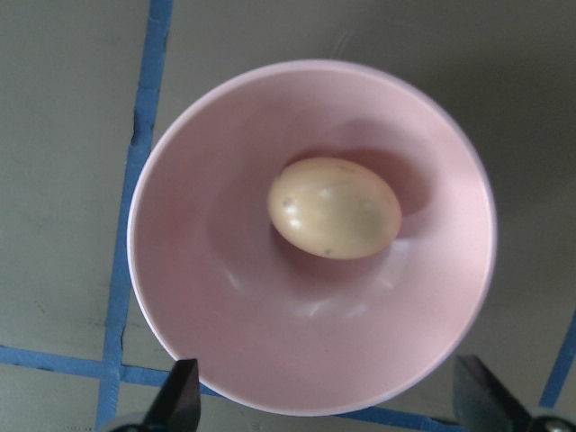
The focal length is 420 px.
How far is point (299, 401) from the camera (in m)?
0.168
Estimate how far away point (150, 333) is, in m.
0.218
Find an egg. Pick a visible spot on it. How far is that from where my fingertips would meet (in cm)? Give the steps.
Where the fingertips would meet: pixel (322, 366), depth ≈ 16.0 cm
Egg: pixel (335, 207), depth ≈ 16.6 cm
Forward = object depth - fingertip depth = 16.6 - 16.0 = 0.6 cm
Right of the fingertips ≈ 0.5 cm
Down from the fingertips ≈ -6.2 cm
Total distance = sqrt(forward^2 + right^2 + down^2) = sqrt(0.6^2 + 0.5^2 + (-6.2)^2) = 6.2 cm
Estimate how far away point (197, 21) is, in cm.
18.5
